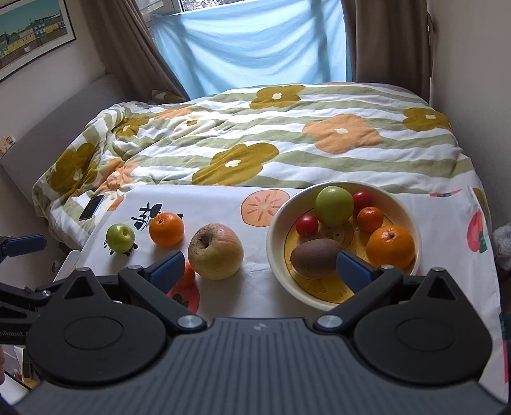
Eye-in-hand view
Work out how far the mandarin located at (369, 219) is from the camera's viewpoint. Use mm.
Depth: 289 millimeters.

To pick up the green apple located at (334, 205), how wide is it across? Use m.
I'd say 0.054 meters.

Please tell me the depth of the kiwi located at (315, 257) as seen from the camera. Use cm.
Close to 26.1 centimeters.

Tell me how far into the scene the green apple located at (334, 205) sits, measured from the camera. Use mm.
Close to 300 millimeters.

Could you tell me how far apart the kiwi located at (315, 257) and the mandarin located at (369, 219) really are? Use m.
Roughly 0.095 meters in a straight line.

